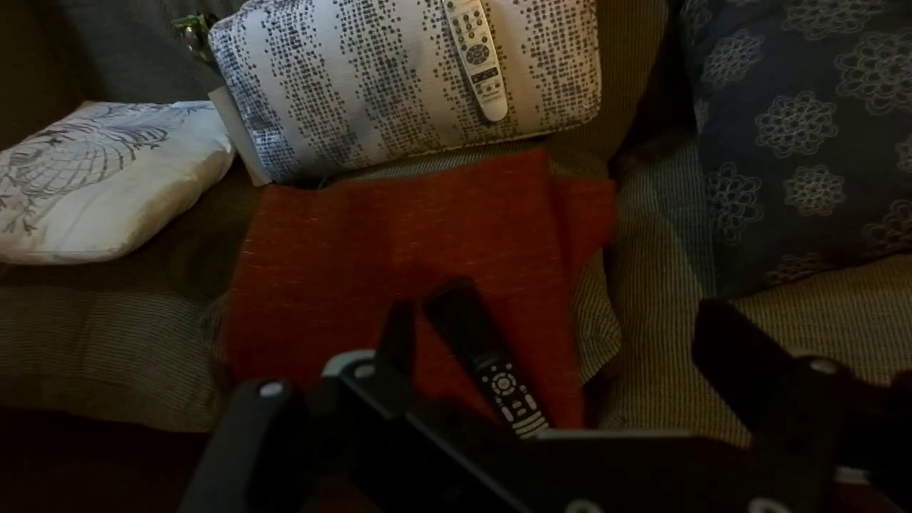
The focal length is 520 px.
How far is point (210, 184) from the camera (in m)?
0.873
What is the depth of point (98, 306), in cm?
77.3
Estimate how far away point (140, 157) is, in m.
0.814
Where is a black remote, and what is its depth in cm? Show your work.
Pixel: (470, 328)
Edges: (466, 373), (510, 348)
Size in the image = sqrt((510 - 466)**2 + (373 - 348)**2) = 51 px
Physical size ~ 5.4 cm
Depth = focal length * physical size / size in the image = 520 * 5.4 / 51 = 55.1 cm
